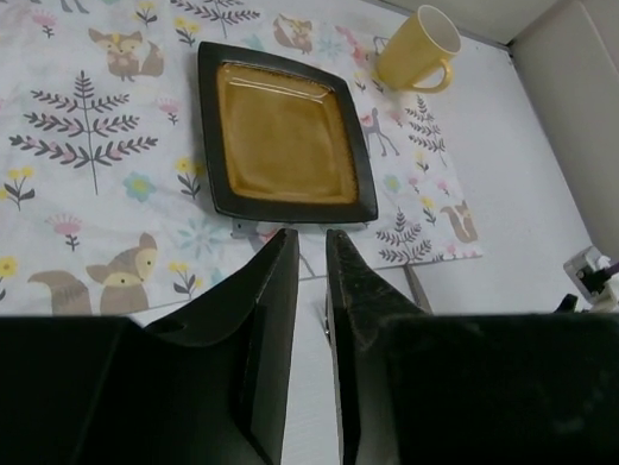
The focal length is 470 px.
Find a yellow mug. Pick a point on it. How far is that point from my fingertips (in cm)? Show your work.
Where the fingertips would meet: pixel (309, 237), depth ≈ 14.9 cm
Yellow mug: pixel (423, 45), depth ≈ 59.5 cm
Ahead = object depth - fingertip depth = 59.5 - 14.9 = 44.6 cm
Right of the fingertips ≈ 12.9 cm
Down from the fingertips ≈ -19.6 cm
Distance = sqrt(ahead^2 + right^2 + down^2) = sqrt(44.6^2 + 12.9^2 + (-19.6)^2) = 50.4 cm
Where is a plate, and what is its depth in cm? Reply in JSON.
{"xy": [285, 149], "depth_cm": 50.1}
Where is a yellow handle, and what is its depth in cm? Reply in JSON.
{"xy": [444, 63], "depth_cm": 60.9}
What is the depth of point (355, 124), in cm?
56.1
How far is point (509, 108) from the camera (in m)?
0.855
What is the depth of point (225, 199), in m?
0.418
